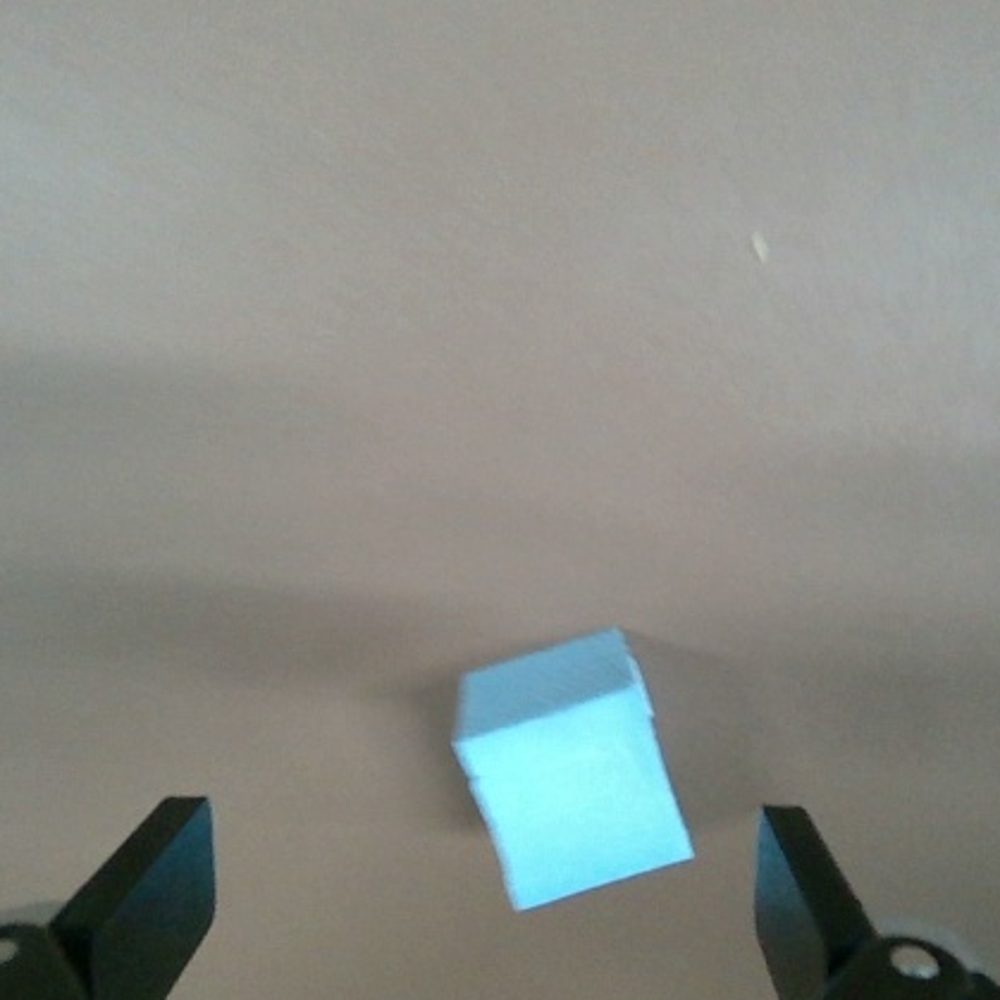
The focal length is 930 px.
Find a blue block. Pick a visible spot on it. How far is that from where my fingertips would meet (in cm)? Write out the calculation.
Where the fingertips would meet: pixel (486, 858), depth ~ 16.4 cm
Blue block: pixel (554, 743), depth ~ 27.0 cm
Ahead = object depth - fingertip depth = 27.0 - 16.4 = 10.6 cm
Right of the fingertips ~ 1.3 cm
Down from the fingertips ~ 0.6 cm
Total distance = sqrt(ahead**2 + right**2 + down**2) = sqrt(10.6**2 + 1.3**2 + 0.6**2) = 10.7 cm
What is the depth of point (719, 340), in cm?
30.7
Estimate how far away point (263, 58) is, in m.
0.288
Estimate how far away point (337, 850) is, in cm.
34.0
